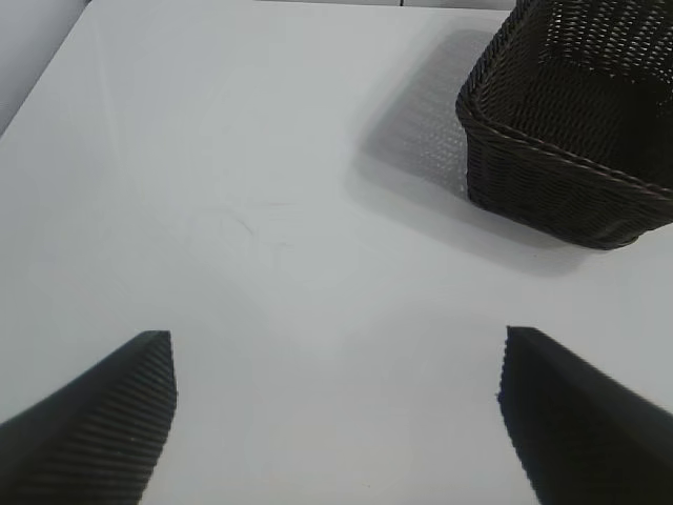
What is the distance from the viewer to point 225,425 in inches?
13.65

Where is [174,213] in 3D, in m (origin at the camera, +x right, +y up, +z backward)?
(-0.141, 0.022, -0.454)

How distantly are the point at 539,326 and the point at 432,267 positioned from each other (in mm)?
89

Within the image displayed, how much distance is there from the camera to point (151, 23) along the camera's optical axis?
0.618 m

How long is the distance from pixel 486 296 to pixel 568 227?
0.089 m

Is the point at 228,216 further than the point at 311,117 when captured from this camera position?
No

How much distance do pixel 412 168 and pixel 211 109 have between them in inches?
8.13

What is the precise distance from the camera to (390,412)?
1.167ft

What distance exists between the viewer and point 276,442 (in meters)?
0.341

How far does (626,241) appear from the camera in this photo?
1.399 ft

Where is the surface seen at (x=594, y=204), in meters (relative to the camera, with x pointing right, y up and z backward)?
(0.180, 0.025, -0.390)

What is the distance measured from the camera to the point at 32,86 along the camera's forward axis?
589 millimetres

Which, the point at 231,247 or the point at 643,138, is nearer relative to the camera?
the point at 231,247

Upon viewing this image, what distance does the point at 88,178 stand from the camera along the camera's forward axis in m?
0.474

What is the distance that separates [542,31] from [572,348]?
33.0 cm

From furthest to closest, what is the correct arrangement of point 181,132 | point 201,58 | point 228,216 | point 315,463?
point 201,58 > point 181,132 > point 228,216 > point 315,463

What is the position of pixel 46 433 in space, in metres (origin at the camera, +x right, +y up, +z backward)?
(-0.042, -0.028, -0.077)

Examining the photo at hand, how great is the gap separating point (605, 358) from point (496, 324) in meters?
0.077

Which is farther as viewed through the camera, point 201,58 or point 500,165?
point 201,58

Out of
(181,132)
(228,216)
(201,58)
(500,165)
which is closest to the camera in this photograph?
(500,165)

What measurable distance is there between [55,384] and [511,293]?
0.328 m

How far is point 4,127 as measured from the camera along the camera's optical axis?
557 mm

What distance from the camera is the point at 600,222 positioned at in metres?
0.409
